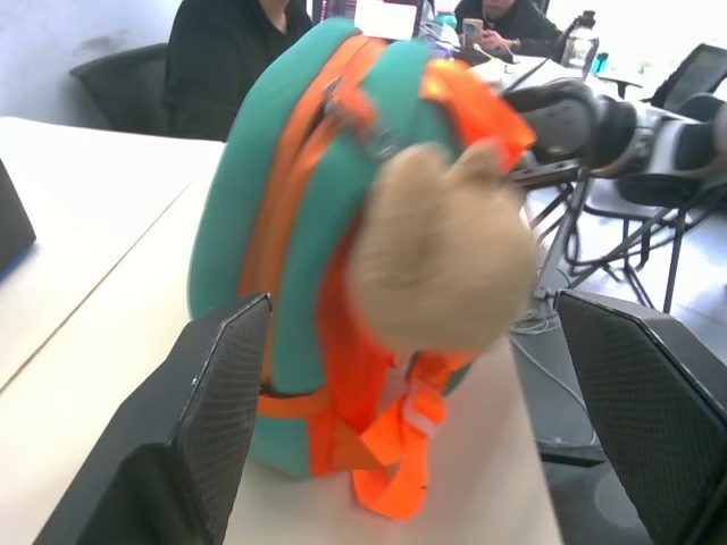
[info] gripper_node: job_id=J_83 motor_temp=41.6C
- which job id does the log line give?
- J_83
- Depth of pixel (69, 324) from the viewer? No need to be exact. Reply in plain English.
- That's 0.38 m.
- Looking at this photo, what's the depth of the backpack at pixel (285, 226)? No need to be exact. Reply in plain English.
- About 0.16 m from the camera.
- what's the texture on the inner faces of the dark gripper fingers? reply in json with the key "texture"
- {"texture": "fine mesh-like grid"}
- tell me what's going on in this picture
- a green and orange backpack with a tan plush piece sits on a pale table between two dark gripper fingers, with people, chairs and a robot arm in the background.
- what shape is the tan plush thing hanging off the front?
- it's roundish, with small rounded ears sticking out.
